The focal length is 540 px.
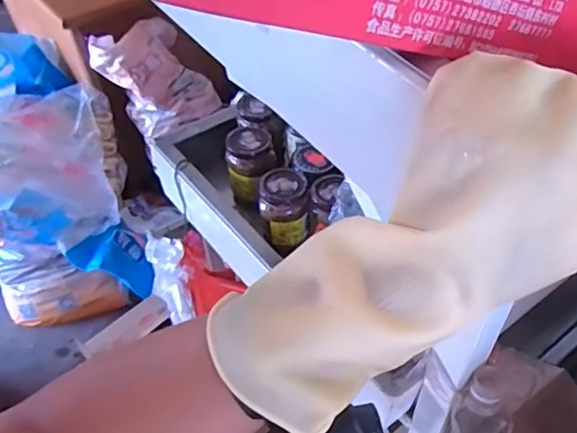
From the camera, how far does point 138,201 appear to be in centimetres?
193.1

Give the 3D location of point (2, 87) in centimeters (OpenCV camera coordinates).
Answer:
(-84.5, -37.5, 183.5)

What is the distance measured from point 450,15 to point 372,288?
139 millimetres

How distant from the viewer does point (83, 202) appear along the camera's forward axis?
67.44 inches

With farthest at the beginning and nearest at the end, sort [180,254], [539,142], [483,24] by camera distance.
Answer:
[180,254]
[483,24]
[539,142]

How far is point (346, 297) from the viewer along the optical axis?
0.802ft

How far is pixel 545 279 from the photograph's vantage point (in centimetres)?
22.2

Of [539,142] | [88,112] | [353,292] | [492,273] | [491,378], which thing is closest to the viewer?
[539,142]

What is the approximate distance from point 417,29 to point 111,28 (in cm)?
151.3

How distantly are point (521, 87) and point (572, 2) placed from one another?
103mm

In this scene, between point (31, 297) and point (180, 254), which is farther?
point (31, 297)

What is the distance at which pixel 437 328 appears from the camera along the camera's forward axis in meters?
0.236

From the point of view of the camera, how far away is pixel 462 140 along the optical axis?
22.3cm

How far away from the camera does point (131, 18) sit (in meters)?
1.648

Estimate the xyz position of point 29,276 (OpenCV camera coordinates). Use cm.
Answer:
(-79.8, 20.3, 182.2)

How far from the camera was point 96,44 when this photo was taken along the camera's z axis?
155.8cm

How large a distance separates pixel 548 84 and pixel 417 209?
2.99 inches

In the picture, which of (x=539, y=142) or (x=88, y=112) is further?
(x=88, y=112)

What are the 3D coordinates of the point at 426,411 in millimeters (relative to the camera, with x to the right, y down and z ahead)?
(150, 211, 546)

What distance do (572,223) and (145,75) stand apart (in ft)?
5.107

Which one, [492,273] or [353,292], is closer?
[492,273]

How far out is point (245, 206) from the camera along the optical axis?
830 mm

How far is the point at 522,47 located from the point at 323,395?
217 millimetres
